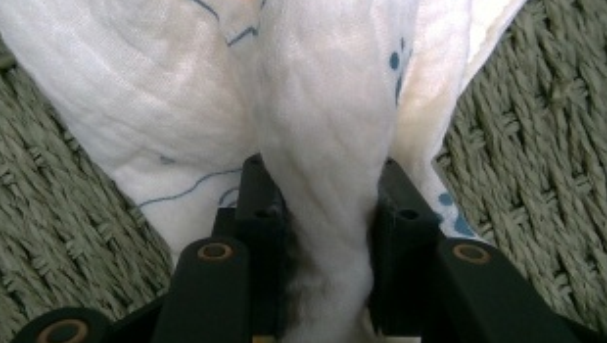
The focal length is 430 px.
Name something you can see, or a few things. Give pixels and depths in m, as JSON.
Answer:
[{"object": "white cloth", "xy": [326, 120], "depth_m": 0.079}]

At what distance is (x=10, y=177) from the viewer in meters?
0.109

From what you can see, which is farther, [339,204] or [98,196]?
[98,196]

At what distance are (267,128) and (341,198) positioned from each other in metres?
0.020

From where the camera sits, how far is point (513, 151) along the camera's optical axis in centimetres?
12.9

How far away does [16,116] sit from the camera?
10.6 cm

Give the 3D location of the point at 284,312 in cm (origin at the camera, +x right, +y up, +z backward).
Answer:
(-0.4, -2.9, -8.8)

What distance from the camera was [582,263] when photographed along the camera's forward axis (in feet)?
0.464

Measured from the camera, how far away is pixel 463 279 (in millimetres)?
67

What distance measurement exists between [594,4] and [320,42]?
9.3cm

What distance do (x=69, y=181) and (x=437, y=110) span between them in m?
0.096

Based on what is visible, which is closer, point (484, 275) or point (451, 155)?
point (484, 275)

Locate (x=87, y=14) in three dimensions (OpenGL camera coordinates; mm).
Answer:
(-44, 32, -83)

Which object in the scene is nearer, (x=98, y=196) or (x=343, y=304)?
(x=343, y=304)

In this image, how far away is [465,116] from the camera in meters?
0.124

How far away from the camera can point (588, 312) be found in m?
0.146

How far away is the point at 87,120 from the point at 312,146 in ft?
0.157

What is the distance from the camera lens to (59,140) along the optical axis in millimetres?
107
